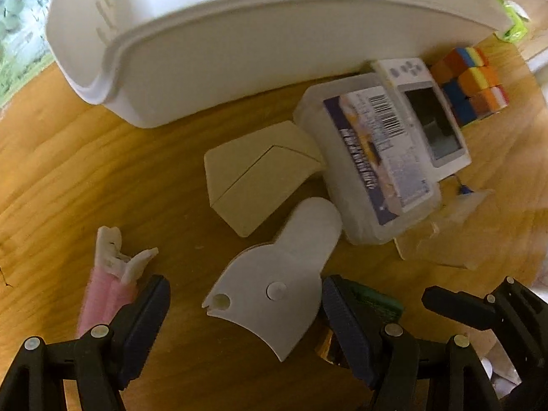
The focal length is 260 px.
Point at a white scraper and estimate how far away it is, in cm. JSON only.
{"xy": [276, 279], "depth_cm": 12.1}
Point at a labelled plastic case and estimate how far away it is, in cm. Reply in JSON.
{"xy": [376, 159], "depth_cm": 11.3}
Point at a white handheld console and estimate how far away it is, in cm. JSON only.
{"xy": [426, 112], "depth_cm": 12.7}
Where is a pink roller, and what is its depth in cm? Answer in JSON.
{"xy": [110, 279], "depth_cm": 11.5}
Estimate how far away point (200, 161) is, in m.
0.144
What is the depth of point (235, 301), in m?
0.120
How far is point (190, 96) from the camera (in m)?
0.120
